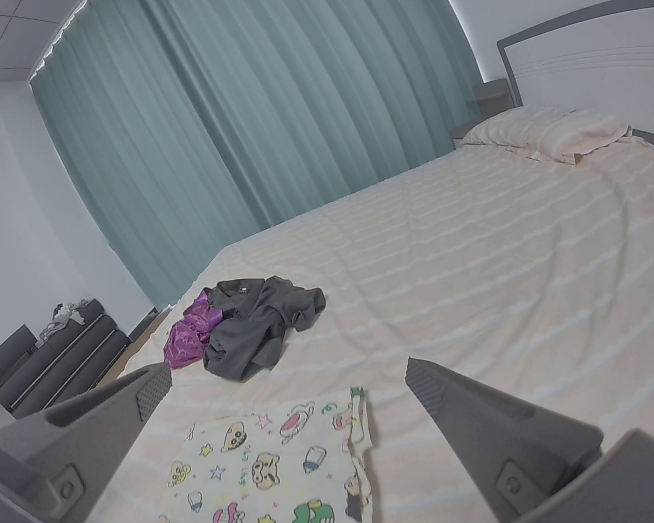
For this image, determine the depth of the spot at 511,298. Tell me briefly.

Roughly 15.0 inches.

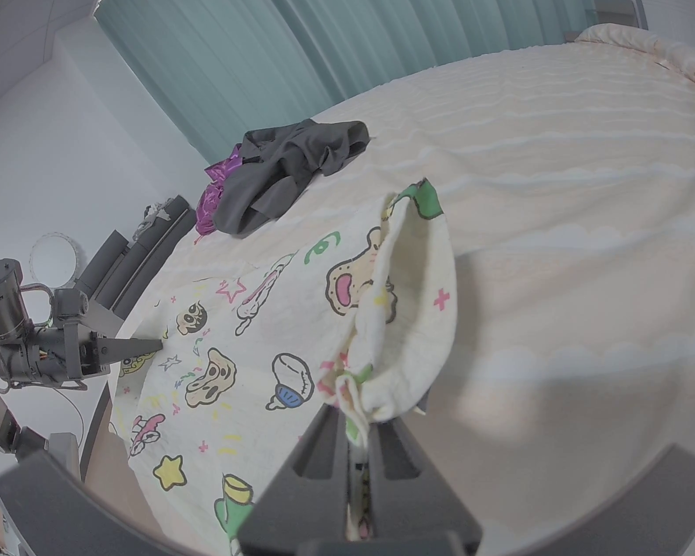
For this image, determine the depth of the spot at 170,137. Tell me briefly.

Roughly 63.4 inches.

